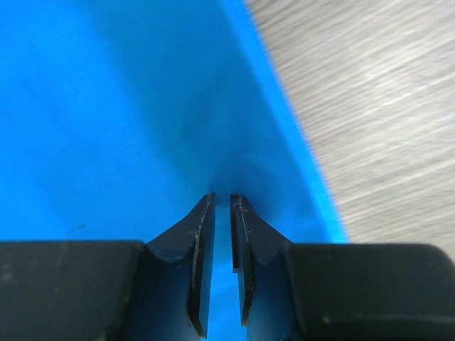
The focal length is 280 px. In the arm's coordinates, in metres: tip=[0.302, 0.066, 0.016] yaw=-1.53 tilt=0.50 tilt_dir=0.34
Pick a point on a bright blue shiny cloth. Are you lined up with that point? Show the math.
Bright blue shiny cloth: pixel (141, 106)
Where the gripper would land: (223, 202)
Gap right in the image ≈ -0.040 m
Gap up in the image ≈ 0.051 m
Image right, in the arm's axes = (cos(yaw), sin(yaw)) = (cos(-1.53), sin(-1.53)) = (0.041, -0.999)
Image up, in the arm's axes = (-sin(yaw), cos(yaw)) = (0.999, 0.041)
Move = gap right × image right + gap up × image up = -0.040 × (0.041, -0.999) + 0.051 × (0.999, 0.041) = (0.049, 0.042) m
Goal = tip + move = (0.302, 0.066) + (0.049, 0.042) = (0.351, 0.108) m
Length of the move = √(0.049² + 0.042²) = 0.065 m
Lined up (within 0.02 m)? 0.065 ≥ 0.02, so no
